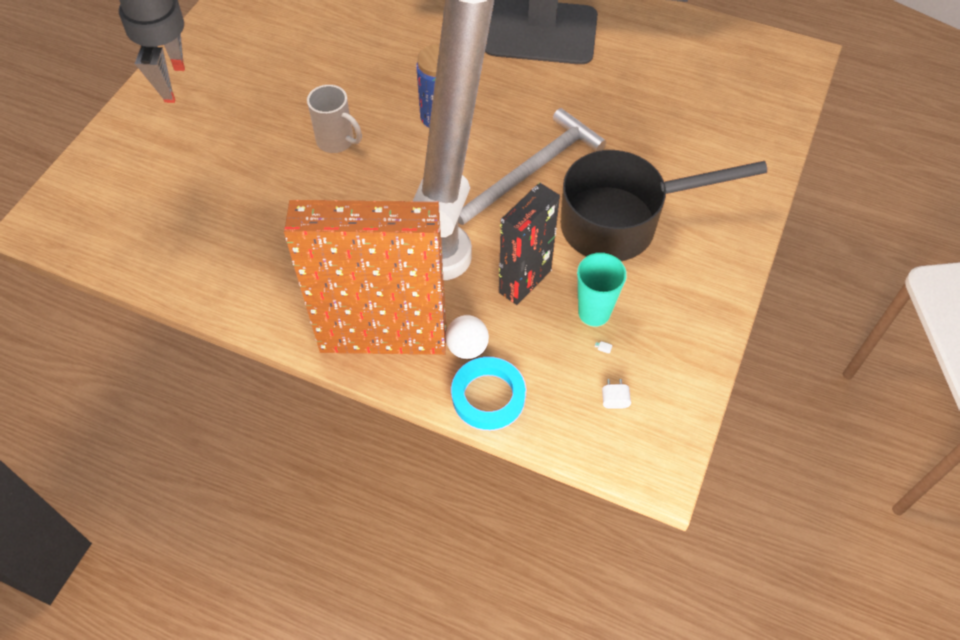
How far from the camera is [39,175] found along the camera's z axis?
2.825 metres

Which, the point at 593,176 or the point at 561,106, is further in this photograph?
the point at 561,106

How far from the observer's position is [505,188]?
1608 millimetres

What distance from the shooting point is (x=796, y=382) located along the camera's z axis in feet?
8.004

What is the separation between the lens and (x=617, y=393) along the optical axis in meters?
1.387

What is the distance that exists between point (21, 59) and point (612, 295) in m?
2.586

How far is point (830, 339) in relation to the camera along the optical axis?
251.1 cm

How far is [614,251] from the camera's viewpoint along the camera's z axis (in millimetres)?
1520

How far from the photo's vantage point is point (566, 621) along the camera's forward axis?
83.04 inches

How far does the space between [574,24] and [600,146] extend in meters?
0.335

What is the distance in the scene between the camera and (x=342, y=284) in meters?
1.289

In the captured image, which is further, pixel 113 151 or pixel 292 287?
pixel 113 151

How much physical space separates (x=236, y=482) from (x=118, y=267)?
35.27 inches

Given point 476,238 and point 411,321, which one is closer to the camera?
point 411,321

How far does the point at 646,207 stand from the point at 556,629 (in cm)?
103.8

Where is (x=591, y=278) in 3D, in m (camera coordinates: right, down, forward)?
(0.178, -0.066, 1.460)

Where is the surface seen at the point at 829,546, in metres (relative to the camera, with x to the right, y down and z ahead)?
(0.839, 0.544, 2.203)

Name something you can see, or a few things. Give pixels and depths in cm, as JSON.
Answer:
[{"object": "cup", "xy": [599, 279], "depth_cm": 146.3}, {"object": "box", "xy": [527, 242], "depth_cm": 137.6}]
